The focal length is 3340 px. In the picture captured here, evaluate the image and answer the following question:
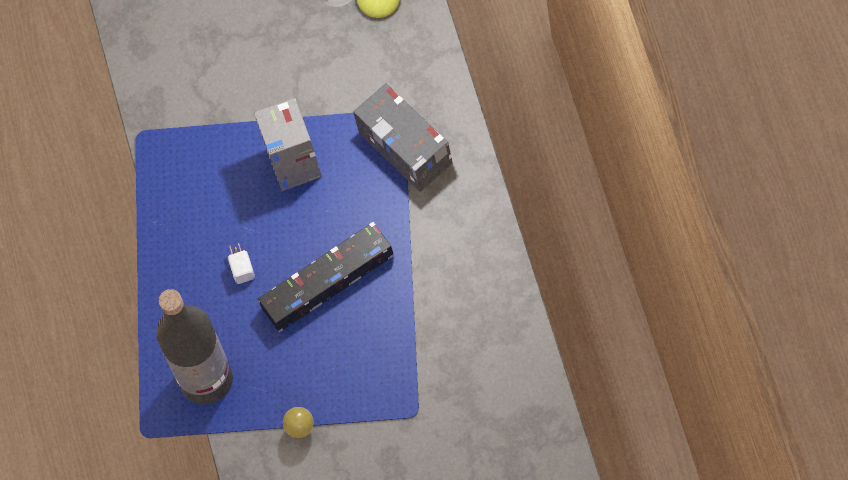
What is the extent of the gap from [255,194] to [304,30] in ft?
0.875

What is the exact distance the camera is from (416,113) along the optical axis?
4697mm

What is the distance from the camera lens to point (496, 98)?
564.8 centimetres

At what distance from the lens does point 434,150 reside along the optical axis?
4.672 metres

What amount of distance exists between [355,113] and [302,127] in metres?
0.097

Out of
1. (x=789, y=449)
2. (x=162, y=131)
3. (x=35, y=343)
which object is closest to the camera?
(x=789, y=449)

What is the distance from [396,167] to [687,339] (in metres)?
0.495

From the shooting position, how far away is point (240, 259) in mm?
4686

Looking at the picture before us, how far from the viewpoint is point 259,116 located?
4659 millimetres

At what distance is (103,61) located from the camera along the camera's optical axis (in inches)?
226.26

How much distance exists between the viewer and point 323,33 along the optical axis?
4846 mm

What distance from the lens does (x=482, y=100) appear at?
5.649m

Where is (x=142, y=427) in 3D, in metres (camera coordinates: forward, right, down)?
(4.635, -0.391, 0.260)

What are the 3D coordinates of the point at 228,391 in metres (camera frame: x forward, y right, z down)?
(4.643, -0.272, 0.211)

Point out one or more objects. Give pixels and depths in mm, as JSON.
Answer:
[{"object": "ball", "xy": [298, 422], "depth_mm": 4572}, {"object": "plug", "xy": [241, 266], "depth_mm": 4681}]

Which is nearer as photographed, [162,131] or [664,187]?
[664,187]

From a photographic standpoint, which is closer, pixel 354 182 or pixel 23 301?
pixel 354 182

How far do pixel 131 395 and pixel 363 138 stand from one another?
36.36 inches
